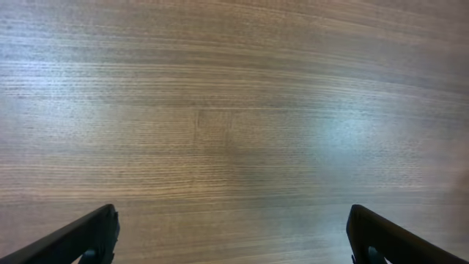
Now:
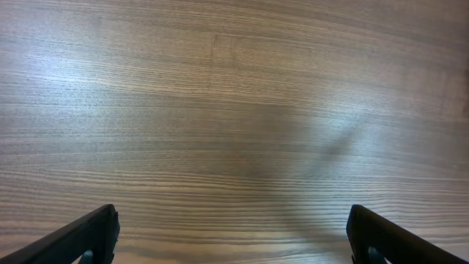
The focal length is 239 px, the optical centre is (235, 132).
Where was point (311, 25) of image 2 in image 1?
[335, 85]
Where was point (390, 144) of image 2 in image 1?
[423, 225]
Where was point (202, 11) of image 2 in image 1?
[180, 76]
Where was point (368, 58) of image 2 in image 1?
[405, 122]
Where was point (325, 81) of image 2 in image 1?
[349, 159]
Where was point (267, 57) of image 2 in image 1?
[273, 135]
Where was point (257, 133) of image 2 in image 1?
[258, 235]
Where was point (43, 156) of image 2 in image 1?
out of view
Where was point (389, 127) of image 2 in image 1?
[423, 206]
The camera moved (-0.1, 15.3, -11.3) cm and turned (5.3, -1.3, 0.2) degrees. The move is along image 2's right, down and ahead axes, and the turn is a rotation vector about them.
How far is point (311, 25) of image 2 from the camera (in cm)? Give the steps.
In image 1: (335, 85)
Lens distortion: small
Corrected for the turn = (335, 85) rotated by (-5.3, 1.3, -0.2) degrees = (340, 107)
Parallax in y = 107 - 25 = 82 px
Pixels from centre = 107 - 132 = -25 px
Depth = (focal length * move down - pixels from centre * move ahead) / parallax = (239 * 15.3 - (-25) * (-11.3)) / 82 = (3656.7 - 282.5) / 82 = 3374.2 / 82 = 41.1 cm
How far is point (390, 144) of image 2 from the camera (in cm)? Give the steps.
In image 1: (423, 225)
Lens distortion: small
Corrected for the turn = (423, 225) rotated by (-5.3, 1.3, -0.2) degrees = (441, 253)
Parallax in y = 253 - 144 = 109 px
Pixels from centre = 253 - 132 = 121 px
Depth = (focal length * move down - pixels from centre * move ahead) / parallax = (239 * 15.3 - 121 * (-11.3)) / 109 = (3656.7 - (-1367.3)) / 109 = 5024 / 109 = 46.1 cm
